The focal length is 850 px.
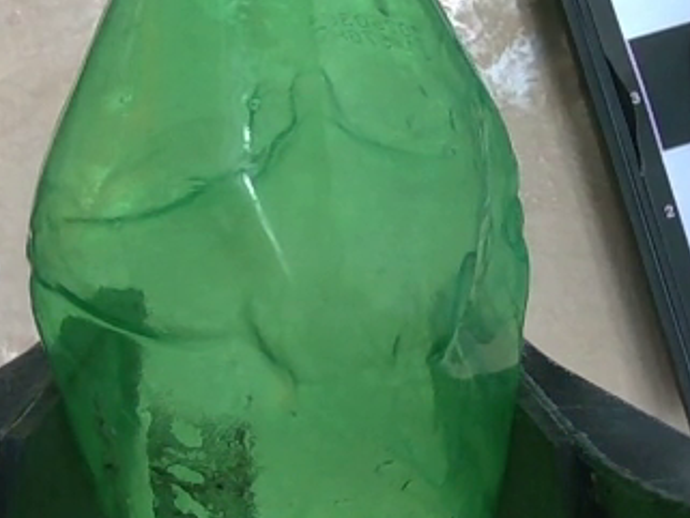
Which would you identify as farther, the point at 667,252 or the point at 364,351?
the point at 667,252

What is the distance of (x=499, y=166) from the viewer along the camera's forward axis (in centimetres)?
9.2

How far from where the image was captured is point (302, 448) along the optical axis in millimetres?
84

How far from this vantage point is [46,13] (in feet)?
0.880

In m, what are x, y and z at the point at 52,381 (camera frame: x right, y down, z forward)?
(-0.035, 0.015, 0.100)

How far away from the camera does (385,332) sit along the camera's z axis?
3.24 inches

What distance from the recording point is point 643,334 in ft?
0.905

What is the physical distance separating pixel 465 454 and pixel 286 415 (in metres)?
0.022

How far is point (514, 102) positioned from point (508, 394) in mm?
192

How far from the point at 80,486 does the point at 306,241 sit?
49mm

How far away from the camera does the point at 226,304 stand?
0.079 metres

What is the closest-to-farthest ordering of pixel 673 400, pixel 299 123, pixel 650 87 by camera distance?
pixel 299 123 → pixel 650 87 → pixel 673 400

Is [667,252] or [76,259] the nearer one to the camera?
[76,259]

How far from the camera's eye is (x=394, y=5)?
0.264ft

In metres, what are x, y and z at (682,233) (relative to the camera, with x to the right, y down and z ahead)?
(0.100, -0.008, 0.256)

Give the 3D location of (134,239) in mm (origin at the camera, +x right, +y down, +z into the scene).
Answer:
(-20, -2, 81)

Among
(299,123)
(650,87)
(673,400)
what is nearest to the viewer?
(299,123)

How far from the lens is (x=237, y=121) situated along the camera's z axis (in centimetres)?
7.7

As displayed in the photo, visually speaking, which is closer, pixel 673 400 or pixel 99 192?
pixel 99 192

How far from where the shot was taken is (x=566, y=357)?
27.5 cm

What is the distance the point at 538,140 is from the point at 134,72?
21.3cm

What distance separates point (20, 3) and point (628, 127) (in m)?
0.197
